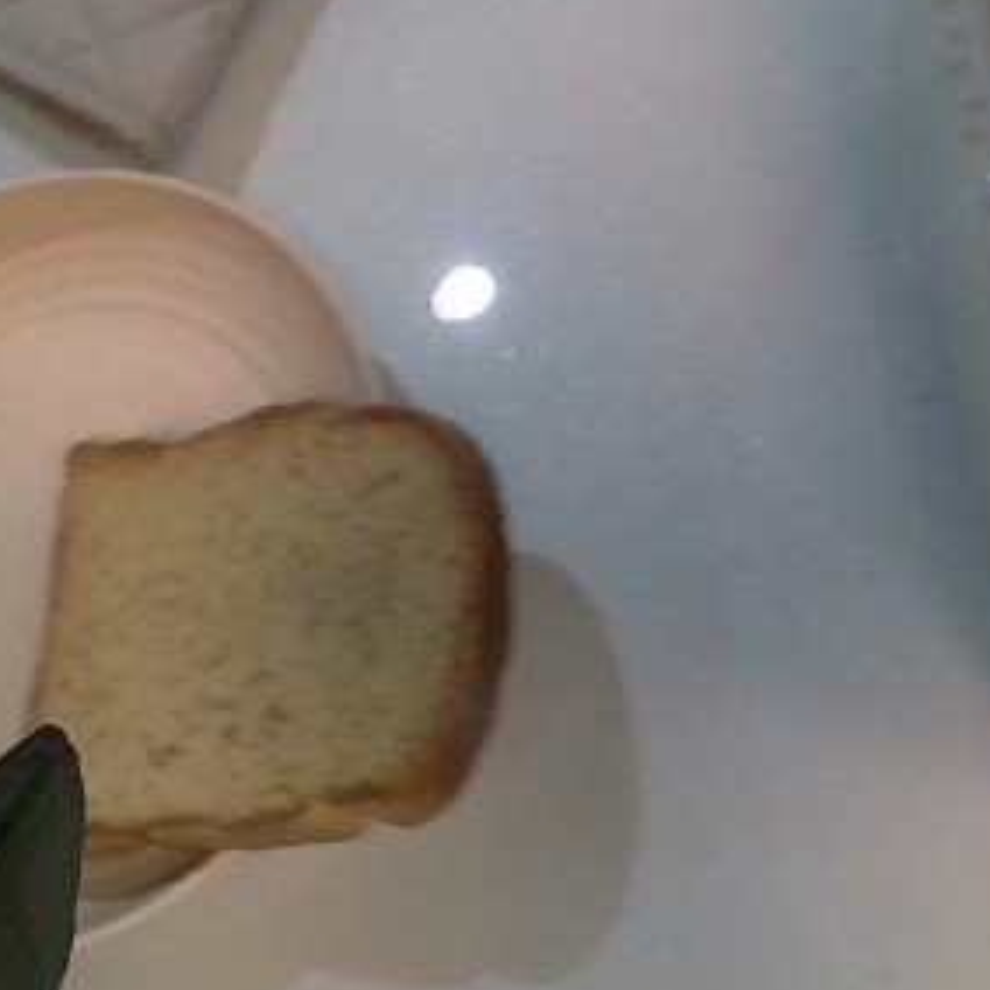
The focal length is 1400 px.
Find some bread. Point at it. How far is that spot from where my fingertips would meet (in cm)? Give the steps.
Where the fingertips would meet: at (648, 787), depth ≈ 10.0 cm
Bread: at (278, 582), depth ≈ 34.2 cm
Ahead = object depth - fingertip depth = 34.2 - 10.0 = 24.2 cm
Right of the fingertips ≈ -7.2 cm
Down from the fingertips ≈ 0.4 cm
Distance = sqrt(ahead^2 + right^2 + down^2) = sqrt(24.2^2 + (-7.2)^2 + 0.4^2) = 25.3 cm
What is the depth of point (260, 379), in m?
0.413
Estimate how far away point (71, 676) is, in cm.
36.5
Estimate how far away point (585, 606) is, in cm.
37.8
